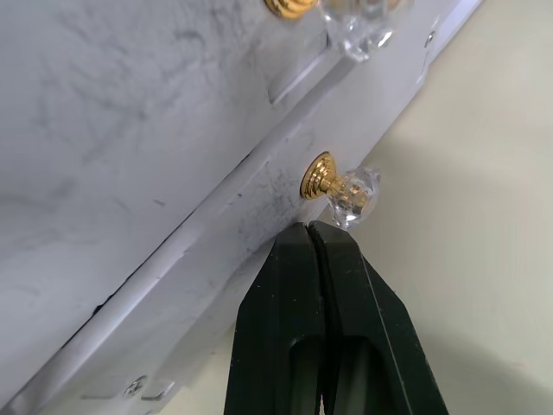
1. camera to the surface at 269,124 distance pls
0.065 m
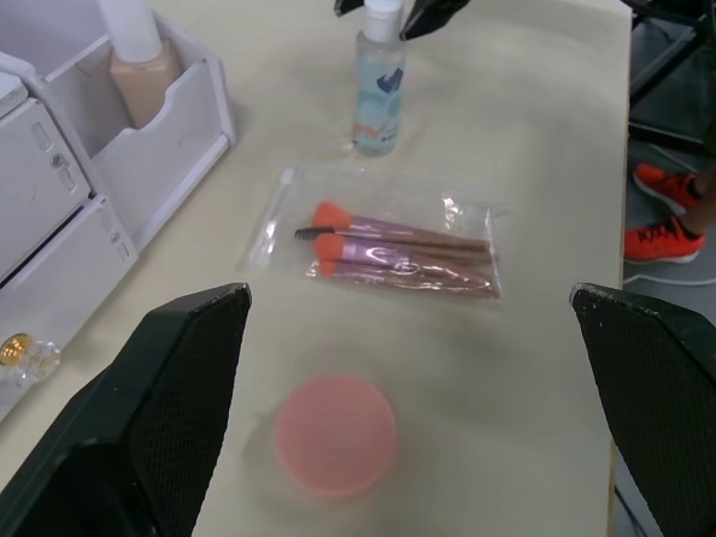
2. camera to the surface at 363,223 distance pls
0.297 m
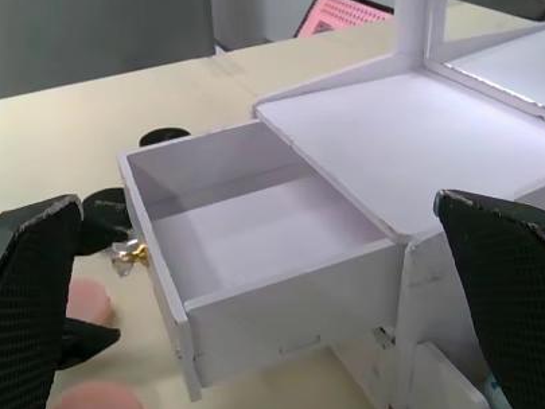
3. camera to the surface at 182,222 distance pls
0.313 m
